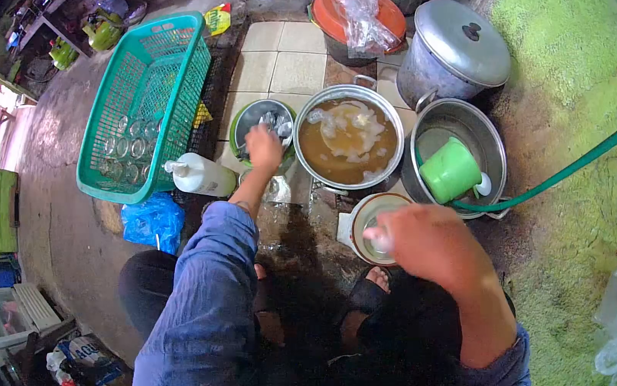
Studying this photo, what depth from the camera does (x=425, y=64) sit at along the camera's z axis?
0.546m

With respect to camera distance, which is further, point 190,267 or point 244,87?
point 244,87

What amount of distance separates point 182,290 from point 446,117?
825mm

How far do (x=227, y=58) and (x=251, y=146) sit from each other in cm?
50.0

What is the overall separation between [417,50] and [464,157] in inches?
14.22

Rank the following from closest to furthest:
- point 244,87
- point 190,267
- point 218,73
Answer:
point 190,267, point 218,73, point 244,87

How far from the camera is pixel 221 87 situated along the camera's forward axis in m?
0.775

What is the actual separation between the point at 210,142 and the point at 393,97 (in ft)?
2.263

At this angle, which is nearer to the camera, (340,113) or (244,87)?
(340,113)

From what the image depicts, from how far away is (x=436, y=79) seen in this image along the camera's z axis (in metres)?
0.544

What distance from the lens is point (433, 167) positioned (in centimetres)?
50.1

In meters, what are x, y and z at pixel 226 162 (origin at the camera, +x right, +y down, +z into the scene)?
(-0.293, -0.109, 0.805)

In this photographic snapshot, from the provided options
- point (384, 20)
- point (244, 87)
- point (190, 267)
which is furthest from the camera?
point (244, 87)

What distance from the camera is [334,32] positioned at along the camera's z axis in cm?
59.2

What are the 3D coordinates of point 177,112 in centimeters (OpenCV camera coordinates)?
(-37.5, -23.0, 57.1)

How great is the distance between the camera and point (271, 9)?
795 mm

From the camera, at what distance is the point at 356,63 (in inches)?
27.93

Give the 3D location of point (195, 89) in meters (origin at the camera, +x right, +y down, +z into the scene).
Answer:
(-0.366, -0.331, 0.644)

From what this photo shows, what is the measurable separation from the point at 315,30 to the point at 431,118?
0.600 meters

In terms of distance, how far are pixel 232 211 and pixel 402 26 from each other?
77.8cm

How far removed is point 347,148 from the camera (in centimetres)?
62.4

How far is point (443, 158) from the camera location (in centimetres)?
48.1
